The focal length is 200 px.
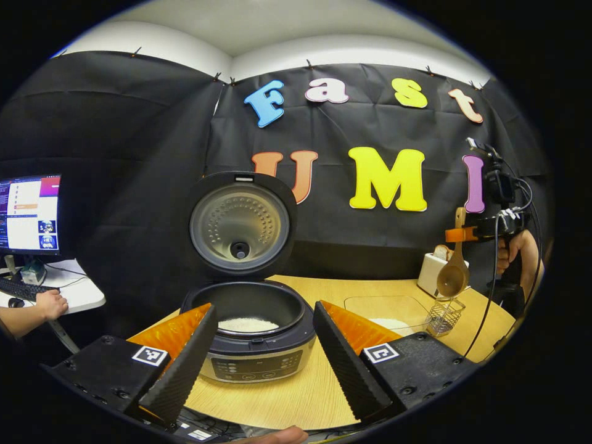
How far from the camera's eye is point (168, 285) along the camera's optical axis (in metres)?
0.768

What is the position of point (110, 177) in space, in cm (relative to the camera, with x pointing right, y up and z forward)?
(-75.3, 21.5, 52.1)

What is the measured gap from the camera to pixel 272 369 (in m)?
0.185

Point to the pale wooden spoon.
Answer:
(454,271)

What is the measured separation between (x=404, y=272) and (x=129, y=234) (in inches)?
47.70

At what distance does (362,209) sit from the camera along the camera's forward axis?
755 mm

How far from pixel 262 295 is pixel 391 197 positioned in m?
0.635

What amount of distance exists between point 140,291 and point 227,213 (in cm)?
76.1

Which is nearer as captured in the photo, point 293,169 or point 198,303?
point 198,303

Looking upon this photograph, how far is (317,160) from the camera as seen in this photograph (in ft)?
2.631

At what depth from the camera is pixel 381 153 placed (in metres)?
0.719

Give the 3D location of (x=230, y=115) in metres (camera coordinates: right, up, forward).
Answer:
(-0.343, 0.684, 0.913)

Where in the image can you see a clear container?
[386, 308]

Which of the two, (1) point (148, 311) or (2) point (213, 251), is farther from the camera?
(1) point (148, 311)

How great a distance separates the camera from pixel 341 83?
2.448 feet

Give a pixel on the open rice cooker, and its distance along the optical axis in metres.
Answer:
(253,336), 0.200 metres

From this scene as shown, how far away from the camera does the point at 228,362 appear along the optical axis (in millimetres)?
164

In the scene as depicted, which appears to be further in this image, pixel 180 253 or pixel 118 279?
pixel 180 253

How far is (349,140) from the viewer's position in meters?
0.753

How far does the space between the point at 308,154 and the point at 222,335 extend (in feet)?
2.639

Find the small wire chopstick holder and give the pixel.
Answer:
(443, 316)

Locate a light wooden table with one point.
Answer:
[306,388]
